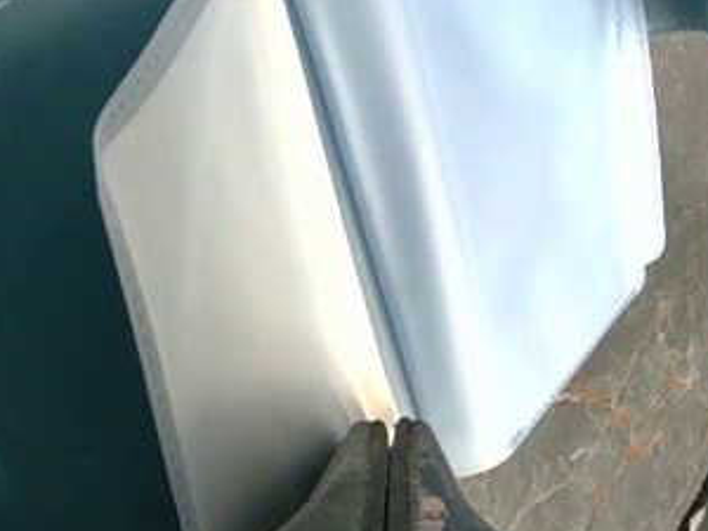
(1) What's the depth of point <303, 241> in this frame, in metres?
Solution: 0.129
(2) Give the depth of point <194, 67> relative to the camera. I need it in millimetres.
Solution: 111
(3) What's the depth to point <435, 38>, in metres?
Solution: 0.135
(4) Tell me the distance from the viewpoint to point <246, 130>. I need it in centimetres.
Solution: 11.8
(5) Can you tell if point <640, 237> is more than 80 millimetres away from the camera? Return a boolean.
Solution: true
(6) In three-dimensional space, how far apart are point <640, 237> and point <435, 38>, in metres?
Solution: 0.071
